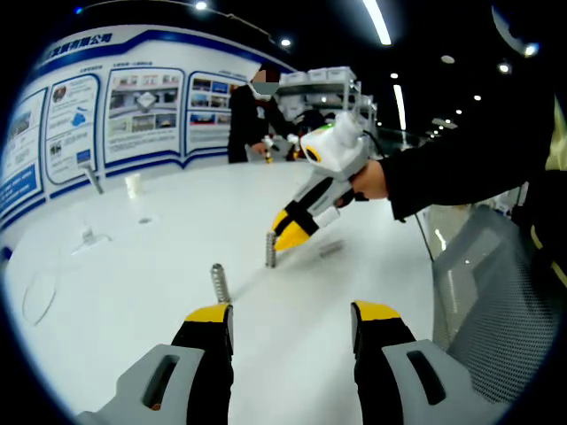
Query: Pick the nearer of the surface at [189, 139] and the surface at [225, 131]. Answer in a sentence.
Result: Of the surface at [189, 139] and the surface at [225, 131], the lower depth value goes to the surface at [189, 139].
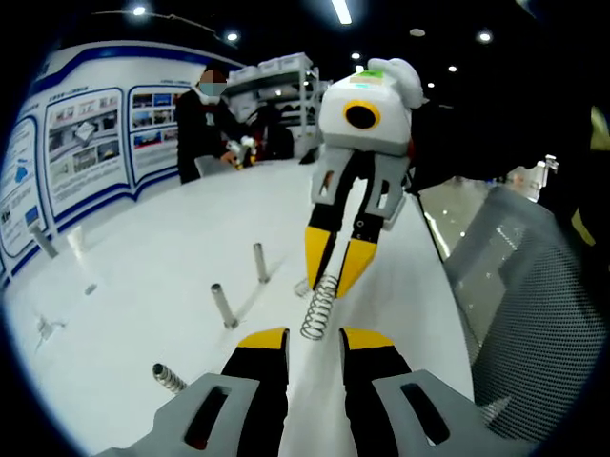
Query: Pick the nearer of the surface at [428, 345] and the surface at [435, 374]. Answer in a sentence.
Result: Of the surface at [428, 345] and the surface at [435, 374], the lower depth value goes to the surface at [435, 374].
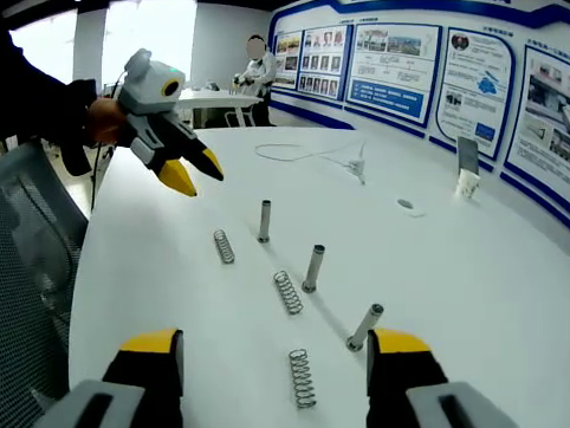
Query: Pick the nearer of the surface at [312, 376] and the surface at [153, 49]. Answer in a sentence.
Result: Of the surface at [312, 376] and the surface at [153, 49], the lower depth value goes to the surface at [312, 376].
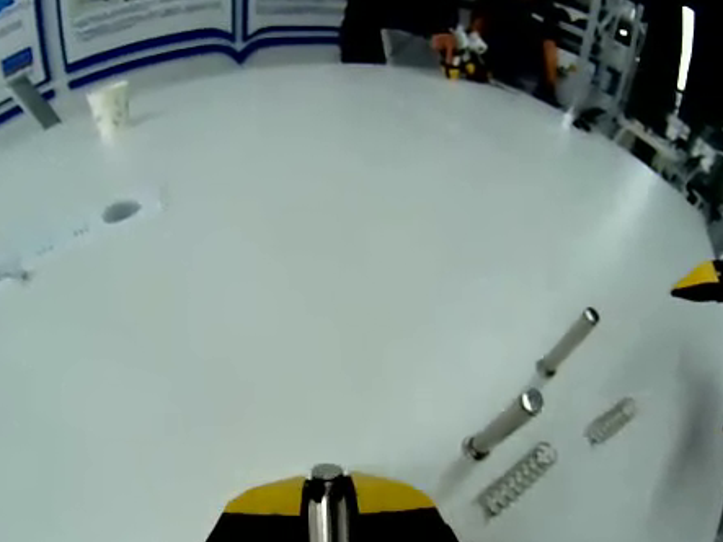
Query: Pick the nearer of the surface at [103, 474] and the surface at [578, 309]. Answer in a sentence.
Result: Of the surface at [103, 474] and the surface at [578, 309], the lower depth value goes to the surface at [103, 474].
